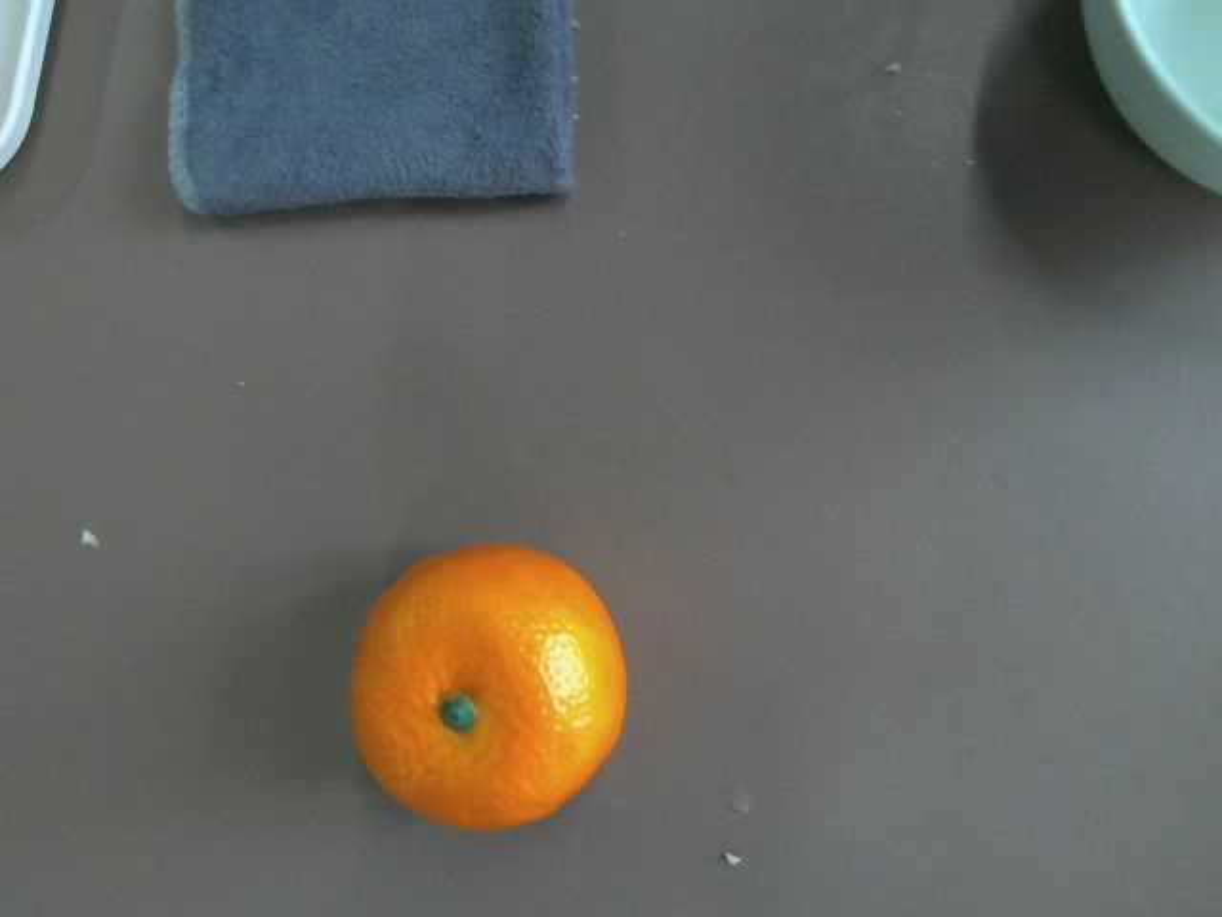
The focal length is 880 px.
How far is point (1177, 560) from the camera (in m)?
0.245
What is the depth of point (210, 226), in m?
0.285
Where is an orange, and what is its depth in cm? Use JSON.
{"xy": [489, 682], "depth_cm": 21.3}
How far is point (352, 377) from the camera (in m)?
0.277
